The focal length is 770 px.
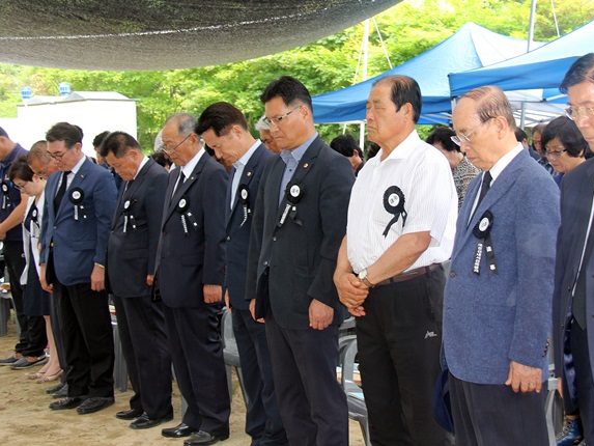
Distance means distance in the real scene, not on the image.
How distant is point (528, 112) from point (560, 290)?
38.3 ft

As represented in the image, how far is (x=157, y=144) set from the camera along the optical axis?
6263 millimetres

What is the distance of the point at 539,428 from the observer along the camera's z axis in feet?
8.22

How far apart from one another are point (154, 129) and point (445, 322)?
24443 millimetres

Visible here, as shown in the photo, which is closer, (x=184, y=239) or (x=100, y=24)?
(x=100, y=24)

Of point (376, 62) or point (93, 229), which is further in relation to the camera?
point (376, 62)

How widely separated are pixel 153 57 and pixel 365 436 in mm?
2593

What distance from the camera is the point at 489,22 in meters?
25.3

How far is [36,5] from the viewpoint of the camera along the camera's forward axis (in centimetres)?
343

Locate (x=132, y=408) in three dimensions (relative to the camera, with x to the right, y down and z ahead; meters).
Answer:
(-1.13, 1.27, 5.33)

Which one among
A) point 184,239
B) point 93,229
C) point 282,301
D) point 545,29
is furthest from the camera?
point 545,29

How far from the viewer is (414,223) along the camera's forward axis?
301 cm

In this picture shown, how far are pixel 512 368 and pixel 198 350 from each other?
2.56m

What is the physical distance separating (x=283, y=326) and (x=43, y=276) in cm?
271

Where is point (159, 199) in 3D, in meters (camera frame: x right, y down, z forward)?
(-0.87, -0.15, 4.91)

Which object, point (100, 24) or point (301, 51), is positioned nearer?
point (100, 24)

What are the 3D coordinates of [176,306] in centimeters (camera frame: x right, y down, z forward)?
(-70, 49, 452)

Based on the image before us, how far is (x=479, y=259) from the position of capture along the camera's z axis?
253cm

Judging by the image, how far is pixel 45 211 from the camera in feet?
18.8

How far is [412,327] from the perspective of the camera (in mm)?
3090

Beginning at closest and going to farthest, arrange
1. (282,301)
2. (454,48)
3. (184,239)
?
(282,301) → (184,239) → (454,48)

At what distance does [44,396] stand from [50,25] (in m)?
3.21

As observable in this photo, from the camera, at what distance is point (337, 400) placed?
352cm
